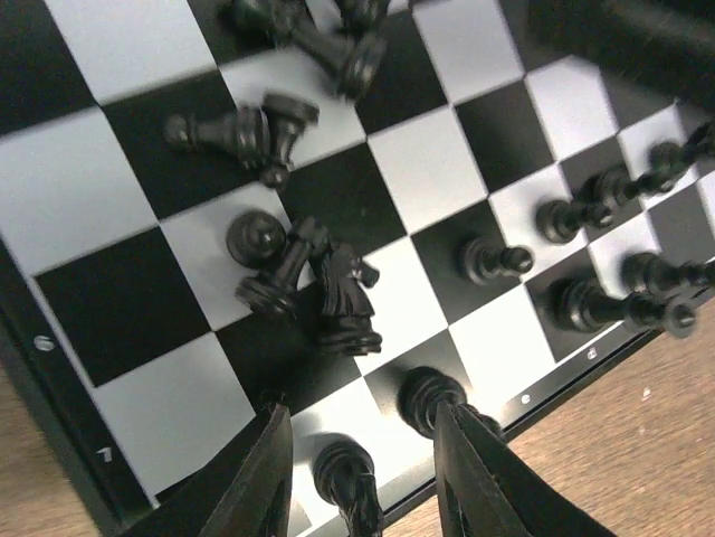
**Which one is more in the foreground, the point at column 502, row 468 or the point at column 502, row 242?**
It's the point at column 502, row 468.

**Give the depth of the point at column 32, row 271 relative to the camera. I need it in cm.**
About 10.5 centimeters.

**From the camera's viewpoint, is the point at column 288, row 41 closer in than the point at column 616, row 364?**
Yes.

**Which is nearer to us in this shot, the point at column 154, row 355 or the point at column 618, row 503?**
Closer: the point at column 154, row 355

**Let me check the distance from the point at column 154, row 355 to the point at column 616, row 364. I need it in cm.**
Somewhere around 15.7 centimeters.

